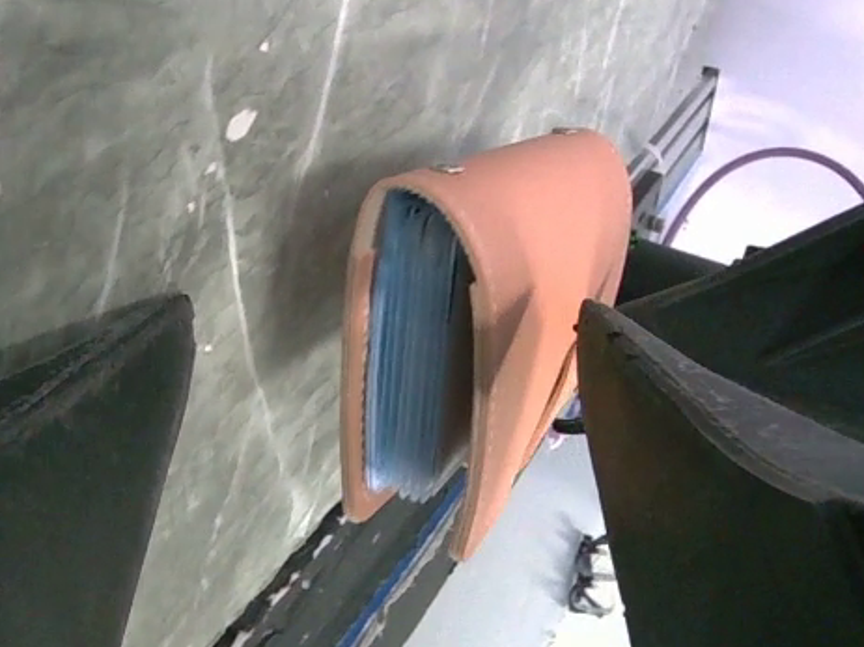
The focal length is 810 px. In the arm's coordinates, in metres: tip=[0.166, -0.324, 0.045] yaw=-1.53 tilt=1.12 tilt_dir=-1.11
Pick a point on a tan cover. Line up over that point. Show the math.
Tan cover: at (538, 204)
Going straight down, the gripper lands at: (232, 265)
Error right in the image ≈ 0.043 m
Error up in the image ≈ 0.006 m
Image right, in the arm's axes = (cos(yaw), sin(yaw)) = (cos(-1.53), sin(-1.53)) = (0.041, -0.999)
Image up, in the arm's axes = (-sin(yaw), cos(yaw)) = (0.999, 0.041)
Move = error right * image right + error up * image up = 0.043 * (0.041, -0.999) + 0.006 * (0.999, 0.041) = (0.008, -0.043) m
Goal = tip + move = (0.166, -0.324) + (0.008, -0.043) = (0.174, -0.367) m
Distance to move = sqrt(0.008^2 + (-0.043)^2) = 0.044 m
Lined up before the move (within 0.02 m)? 0.044 >= 0.02, so no
